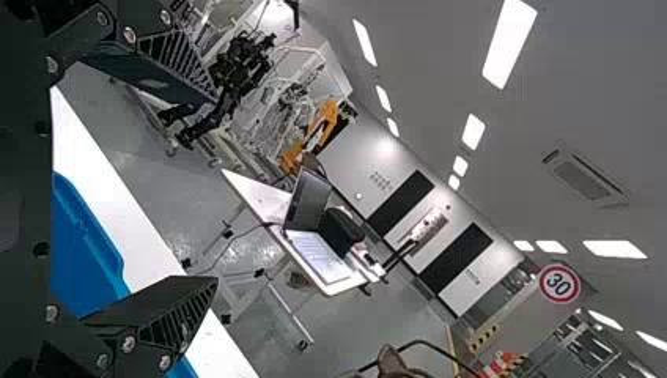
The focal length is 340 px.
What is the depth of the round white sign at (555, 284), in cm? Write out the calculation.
Physical span ≈ 45.6 cm
Edges: (540, 284), (579, 284)
Span in pixels = 579 - 540 = 39 px
Distance from the camera = focal length · physical span / span in pixels = 340 · 45.6 / 39 = 397.5 cm
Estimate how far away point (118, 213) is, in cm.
47.3
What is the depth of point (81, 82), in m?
2.824
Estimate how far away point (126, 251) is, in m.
0.427
